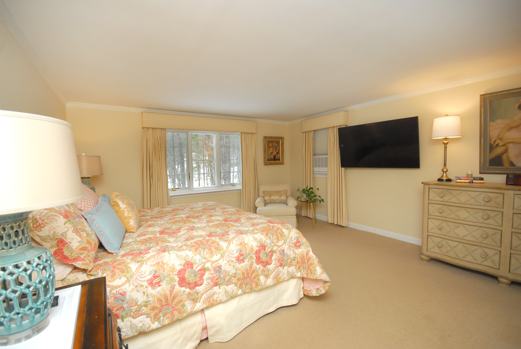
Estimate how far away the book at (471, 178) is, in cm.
282.2
